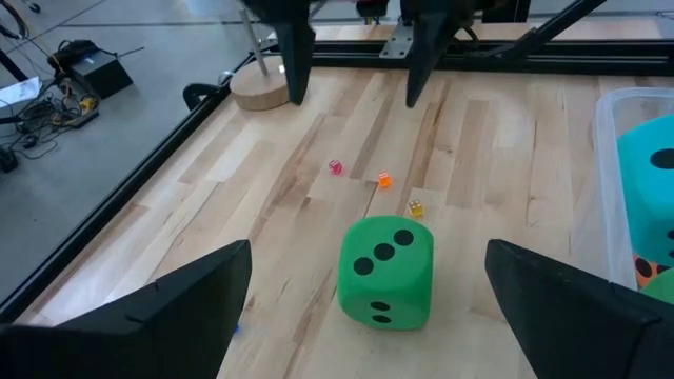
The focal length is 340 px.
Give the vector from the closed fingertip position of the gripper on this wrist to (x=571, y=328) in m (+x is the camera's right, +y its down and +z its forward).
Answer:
(0.040, 0.010, -0.037)

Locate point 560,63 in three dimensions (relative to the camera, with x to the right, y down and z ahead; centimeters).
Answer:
(34.5, -20.1, 52.7)

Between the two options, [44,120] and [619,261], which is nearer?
[619,261]

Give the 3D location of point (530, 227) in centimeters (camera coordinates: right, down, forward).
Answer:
(20.5, 3.8, 36.5)

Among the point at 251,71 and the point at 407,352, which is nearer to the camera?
the point at 407,352

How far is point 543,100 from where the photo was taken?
1.638ft

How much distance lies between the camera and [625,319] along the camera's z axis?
0.06 metres

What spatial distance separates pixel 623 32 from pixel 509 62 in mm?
206

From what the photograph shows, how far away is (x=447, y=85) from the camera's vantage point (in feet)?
1.86

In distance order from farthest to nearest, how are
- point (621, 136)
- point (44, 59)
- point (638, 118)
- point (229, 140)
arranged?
point (44, 59) → point (229, 140) → point (638, 118) → point (621, 136)

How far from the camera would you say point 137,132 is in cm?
242.4

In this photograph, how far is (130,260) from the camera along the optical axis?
43.4 cm

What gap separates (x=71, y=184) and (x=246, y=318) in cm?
243.8

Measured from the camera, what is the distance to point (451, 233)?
0.38m

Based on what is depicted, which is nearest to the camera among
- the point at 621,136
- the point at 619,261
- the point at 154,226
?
the point at 619,261

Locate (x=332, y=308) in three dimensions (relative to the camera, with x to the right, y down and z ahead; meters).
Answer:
(-0.008, 0.118, 0.344)

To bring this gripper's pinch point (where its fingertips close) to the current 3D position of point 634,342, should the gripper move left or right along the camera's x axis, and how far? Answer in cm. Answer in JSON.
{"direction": "right", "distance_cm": 4.2}

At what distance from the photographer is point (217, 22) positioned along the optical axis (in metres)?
3.57

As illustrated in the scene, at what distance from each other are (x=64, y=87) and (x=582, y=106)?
11.898ft

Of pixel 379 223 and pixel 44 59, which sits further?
pixel 44 59

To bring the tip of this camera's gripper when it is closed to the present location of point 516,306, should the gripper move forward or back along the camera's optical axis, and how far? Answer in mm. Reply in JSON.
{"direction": "back", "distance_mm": 18}

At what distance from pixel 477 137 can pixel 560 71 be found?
20.3 cm

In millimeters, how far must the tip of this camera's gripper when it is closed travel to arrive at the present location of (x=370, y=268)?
175

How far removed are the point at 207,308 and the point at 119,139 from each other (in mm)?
2817

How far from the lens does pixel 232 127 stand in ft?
1.95

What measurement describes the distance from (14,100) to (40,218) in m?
1.62

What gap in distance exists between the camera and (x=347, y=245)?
298 mm
